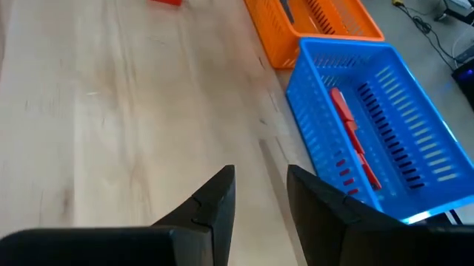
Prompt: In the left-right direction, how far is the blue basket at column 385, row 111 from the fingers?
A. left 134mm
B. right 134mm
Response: B.

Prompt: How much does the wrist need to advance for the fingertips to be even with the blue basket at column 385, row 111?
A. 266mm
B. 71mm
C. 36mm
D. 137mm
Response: D.

